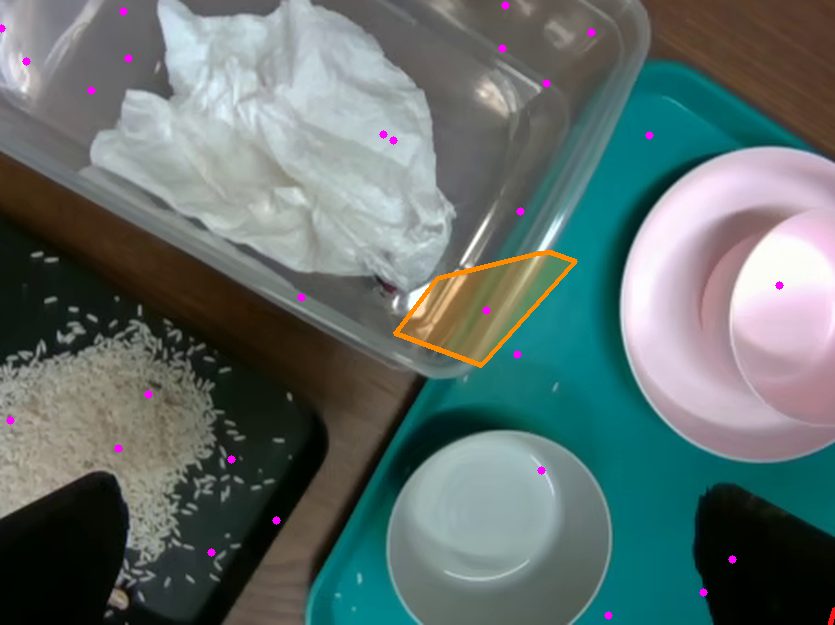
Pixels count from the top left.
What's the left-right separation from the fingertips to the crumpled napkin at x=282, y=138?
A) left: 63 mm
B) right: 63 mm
A)

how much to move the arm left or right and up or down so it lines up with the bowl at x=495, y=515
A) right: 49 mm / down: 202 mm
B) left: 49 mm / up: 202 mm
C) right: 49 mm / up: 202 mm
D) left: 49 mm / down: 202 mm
A)

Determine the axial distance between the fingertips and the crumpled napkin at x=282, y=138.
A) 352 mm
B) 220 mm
B)

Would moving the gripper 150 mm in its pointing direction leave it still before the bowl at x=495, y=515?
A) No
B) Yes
B)

